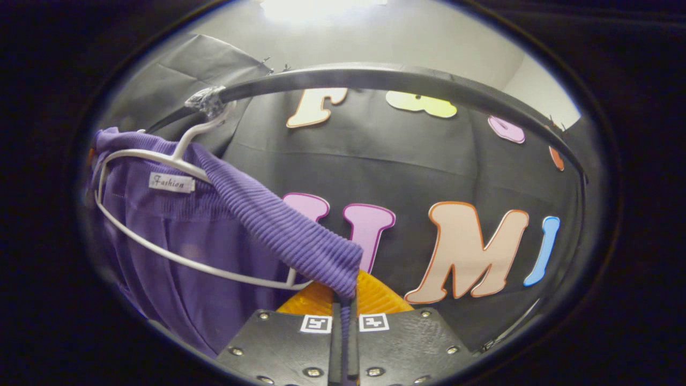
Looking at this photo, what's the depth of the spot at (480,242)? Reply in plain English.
I'd say 30.3 cm.
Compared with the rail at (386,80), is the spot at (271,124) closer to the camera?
No.
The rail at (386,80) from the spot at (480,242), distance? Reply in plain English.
42.7 cm
